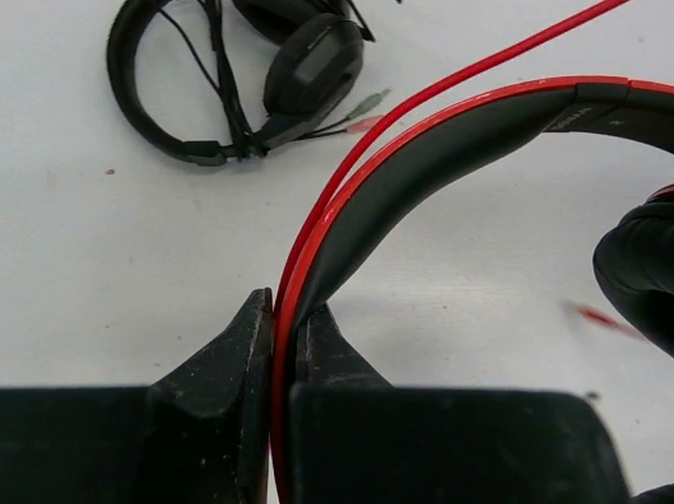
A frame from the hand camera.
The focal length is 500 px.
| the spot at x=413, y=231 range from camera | 15.7in |
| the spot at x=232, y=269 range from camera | 14.9in |
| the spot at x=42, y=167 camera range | 15.0in |
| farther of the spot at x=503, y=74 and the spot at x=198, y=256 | the spot at x=503, y=74 |
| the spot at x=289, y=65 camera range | 13.6in |
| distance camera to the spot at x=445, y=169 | 5.2in |
